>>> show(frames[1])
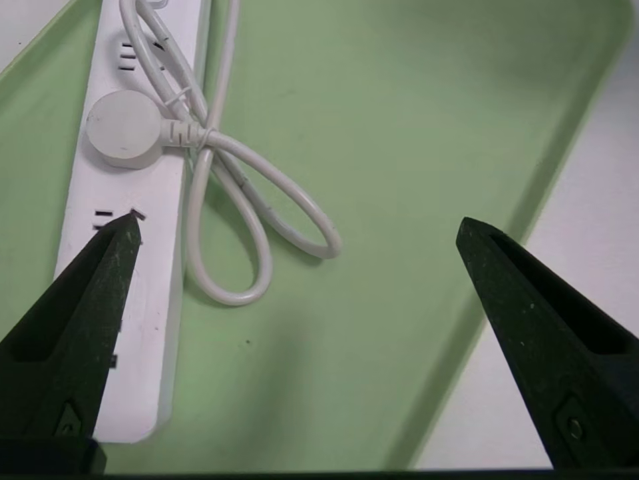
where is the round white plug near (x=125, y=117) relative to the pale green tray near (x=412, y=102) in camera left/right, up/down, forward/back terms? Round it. Left: 14 centimeters; down: 3 centimeters; back: 6 centimeters.
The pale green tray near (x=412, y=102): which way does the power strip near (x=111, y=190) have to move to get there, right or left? Right.
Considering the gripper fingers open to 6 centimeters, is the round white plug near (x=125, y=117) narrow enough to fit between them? Yep.
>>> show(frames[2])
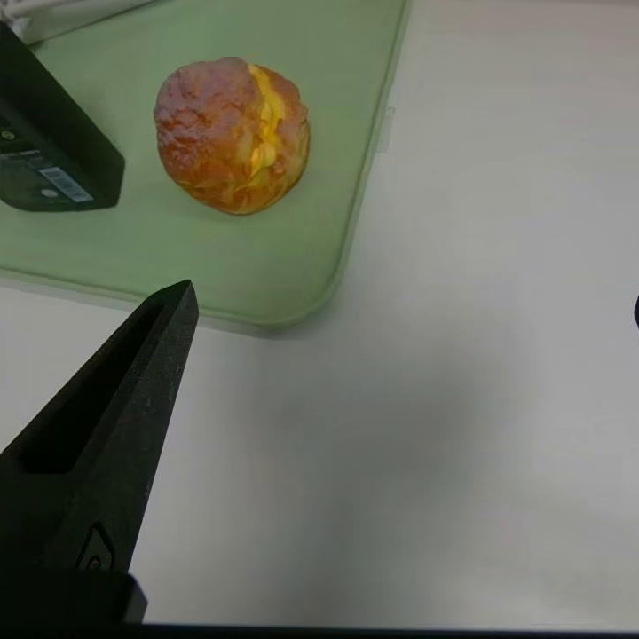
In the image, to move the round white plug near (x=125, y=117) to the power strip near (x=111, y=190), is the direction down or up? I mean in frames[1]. Down.
